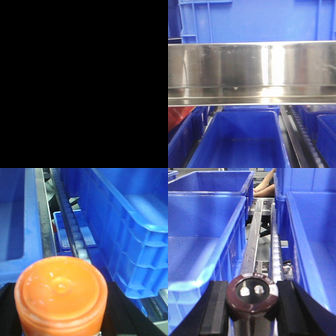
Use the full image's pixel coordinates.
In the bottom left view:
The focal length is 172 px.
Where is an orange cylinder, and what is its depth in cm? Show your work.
Location: (61, 288)
Opposite edges: (14, 296), (107, 296)
Size in pixels = 107 - 14 = 93 px
True size: about 4.5 cm
Depth = focal length * true size / size in pixels = 172 * 4.5 / 93 = 8.3 cm
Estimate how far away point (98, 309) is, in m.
0.077
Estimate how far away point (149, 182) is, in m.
0.616
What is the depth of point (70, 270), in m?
0.094
